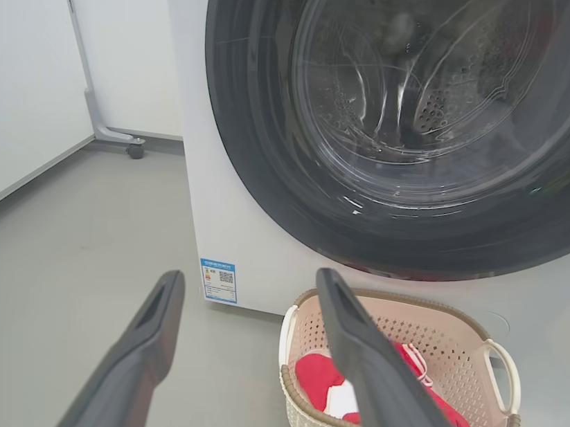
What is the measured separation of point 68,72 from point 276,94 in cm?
78.7

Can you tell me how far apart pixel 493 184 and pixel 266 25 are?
0.296 metres

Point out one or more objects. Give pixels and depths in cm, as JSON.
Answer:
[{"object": "washing machine", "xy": [217, 205], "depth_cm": 50.3}, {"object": "blue label", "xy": [218, 280], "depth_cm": 60.0}]

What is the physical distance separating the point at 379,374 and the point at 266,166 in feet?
1.203

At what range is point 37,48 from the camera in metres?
0.767

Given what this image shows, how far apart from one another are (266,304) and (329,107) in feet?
1.161

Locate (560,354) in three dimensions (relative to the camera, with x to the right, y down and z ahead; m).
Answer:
(0.482, 0.248, 0.629)

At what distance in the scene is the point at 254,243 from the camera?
0.532 meters

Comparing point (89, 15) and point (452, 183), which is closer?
point (452, 183)

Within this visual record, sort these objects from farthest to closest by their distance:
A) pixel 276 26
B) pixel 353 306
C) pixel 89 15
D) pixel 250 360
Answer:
pixel 89 15 → pixel 250 360 → pixel 276 26 → pixel 353 306

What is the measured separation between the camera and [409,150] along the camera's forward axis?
1.484ft

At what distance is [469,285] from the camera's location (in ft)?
1.625

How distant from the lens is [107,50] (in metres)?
0.878

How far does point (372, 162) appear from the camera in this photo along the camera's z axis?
1.508 ft

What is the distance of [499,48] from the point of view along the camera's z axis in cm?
37.4

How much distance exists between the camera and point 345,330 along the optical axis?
0.079 metres

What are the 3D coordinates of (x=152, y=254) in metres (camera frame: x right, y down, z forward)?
(-0.301, 0.095, 0.749)

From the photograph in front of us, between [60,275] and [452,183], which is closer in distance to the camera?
[452,183]
